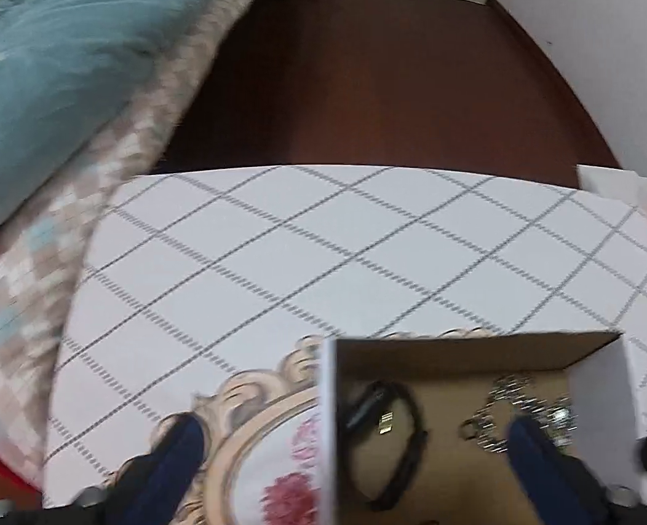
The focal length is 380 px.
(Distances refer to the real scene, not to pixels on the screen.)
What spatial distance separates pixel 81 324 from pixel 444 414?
10.90 inches

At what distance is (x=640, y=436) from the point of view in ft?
0.442

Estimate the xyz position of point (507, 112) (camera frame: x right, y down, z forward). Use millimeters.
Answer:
(601, -528, 1096)

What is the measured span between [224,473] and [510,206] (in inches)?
12.07

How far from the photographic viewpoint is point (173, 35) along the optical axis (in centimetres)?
41.3

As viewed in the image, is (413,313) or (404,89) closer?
(413,313)

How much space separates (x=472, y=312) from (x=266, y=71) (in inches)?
47.91

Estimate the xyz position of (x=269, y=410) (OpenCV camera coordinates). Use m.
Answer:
(-0.035, 0.091, 0.221)

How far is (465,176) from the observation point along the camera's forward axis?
0.318 metres

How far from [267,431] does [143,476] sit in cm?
15.2

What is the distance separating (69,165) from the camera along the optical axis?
319mm

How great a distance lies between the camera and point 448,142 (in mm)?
1001

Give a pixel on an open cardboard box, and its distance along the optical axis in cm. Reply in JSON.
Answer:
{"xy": [605, 382], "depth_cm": 17.6}

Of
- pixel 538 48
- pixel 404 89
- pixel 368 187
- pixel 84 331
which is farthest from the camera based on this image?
pixel 538 48

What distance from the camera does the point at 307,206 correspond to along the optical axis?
301mm

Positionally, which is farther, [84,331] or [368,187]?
[368,187]

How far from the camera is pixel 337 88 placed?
1130 mm

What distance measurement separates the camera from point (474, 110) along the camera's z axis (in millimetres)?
1088
